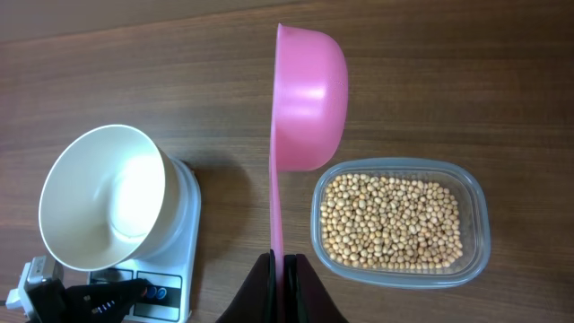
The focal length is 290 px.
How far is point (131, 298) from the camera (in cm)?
34.2
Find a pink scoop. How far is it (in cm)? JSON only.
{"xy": [311, 85], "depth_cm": 11.5}
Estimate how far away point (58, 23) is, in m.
0.594
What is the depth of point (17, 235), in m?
0.465
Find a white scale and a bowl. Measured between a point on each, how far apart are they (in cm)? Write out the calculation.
White scale: at (166, 267), depth: about 36.8 cm
Bowl: at (405, 169), depth: about 29.1 cm
Difference in the image plane: about 30.0 cm
Depth difference = 36.8 - 29.1 = 7.7 cm
Distance = sqrt(difference in the image plane^2 + depth difference^2) = sqrt(30.0^2 + 7.7^2) = 31.0 cm
